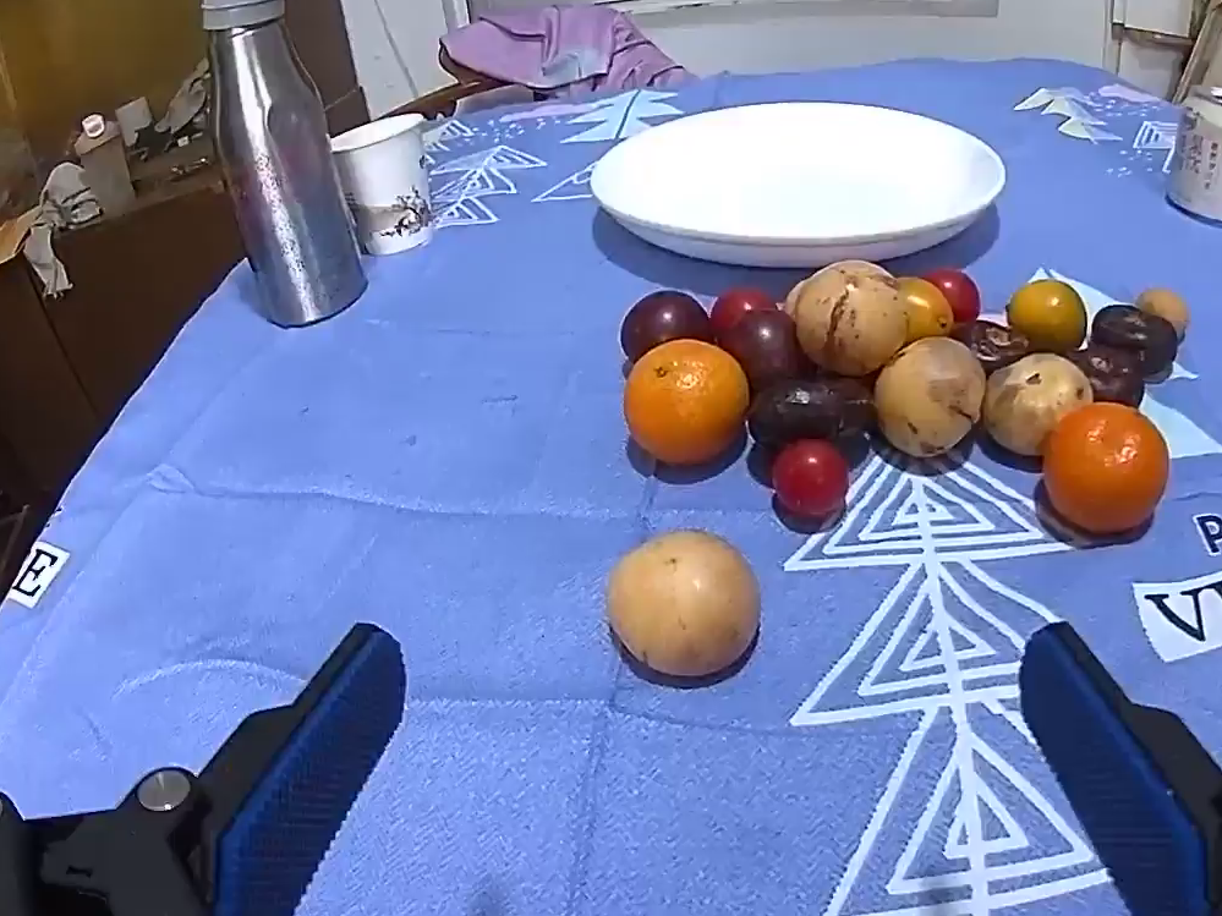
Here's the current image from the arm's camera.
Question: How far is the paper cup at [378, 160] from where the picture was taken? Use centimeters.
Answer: It's about 43.8 cm away.

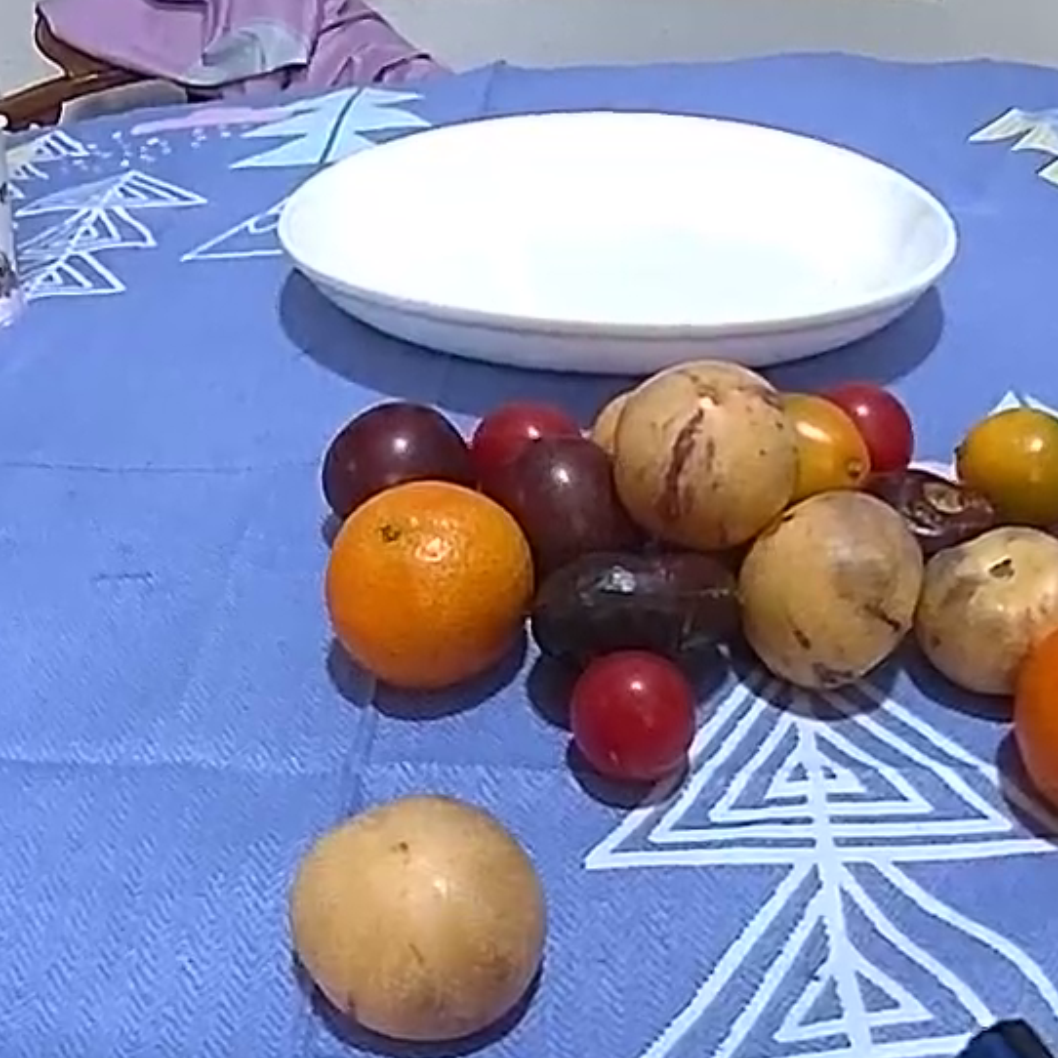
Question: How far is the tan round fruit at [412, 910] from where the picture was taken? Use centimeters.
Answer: It's about 20.1 cm away.

